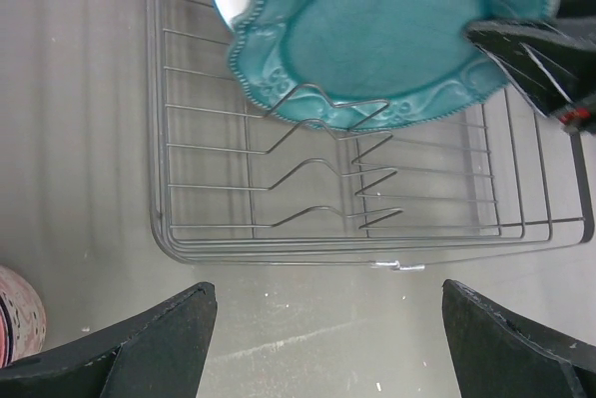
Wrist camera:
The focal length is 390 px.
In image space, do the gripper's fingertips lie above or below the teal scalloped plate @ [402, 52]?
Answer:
Below.
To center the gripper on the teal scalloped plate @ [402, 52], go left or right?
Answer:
Right.
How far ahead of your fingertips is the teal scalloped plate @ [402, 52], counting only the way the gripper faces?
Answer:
About 19.4 centimetres.
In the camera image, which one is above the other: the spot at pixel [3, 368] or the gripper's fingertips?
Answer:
The gripper's fingertips.
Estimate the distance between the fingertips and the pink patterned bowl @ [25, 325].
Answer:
About 14.1 centimetres.
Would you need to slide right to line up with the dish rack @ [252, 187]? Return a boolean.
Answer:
False
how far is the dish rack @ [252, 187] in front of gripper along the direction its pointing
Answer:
About 16.4 centimetres.
